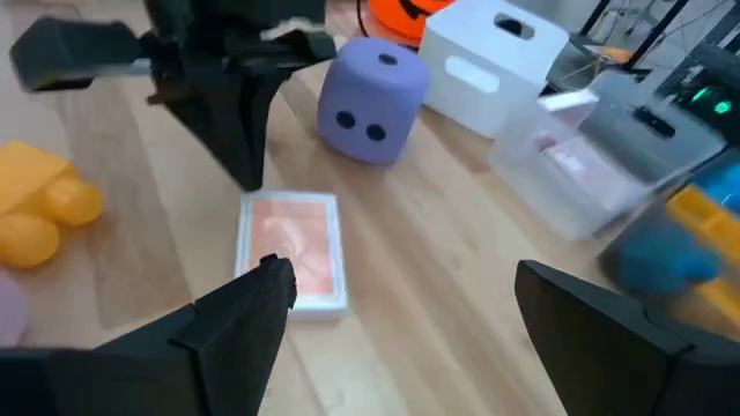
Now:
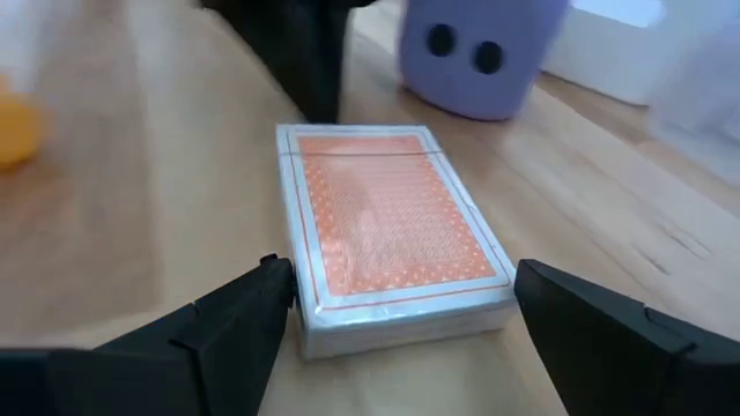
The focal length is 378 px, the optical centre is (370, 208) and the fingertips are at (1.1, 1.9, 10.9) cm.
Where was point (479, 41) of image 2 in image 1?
[370, 123]
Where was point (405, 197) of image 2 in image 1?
[304, 245]
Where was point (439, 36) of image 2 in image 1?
[344, 117]
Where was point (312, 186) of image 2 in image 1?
[254, 236]
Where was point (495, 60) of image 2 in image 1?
[381, 134]
